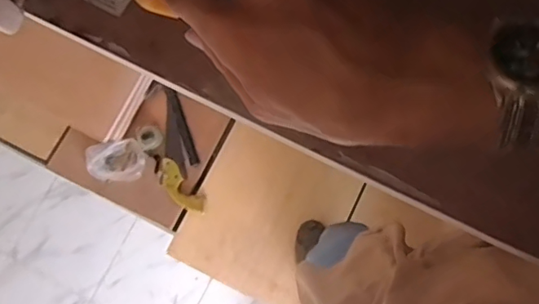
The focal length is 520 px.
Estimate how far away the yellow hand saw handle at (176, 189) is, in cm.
131.1
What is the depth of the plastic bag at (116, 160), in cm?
130.5
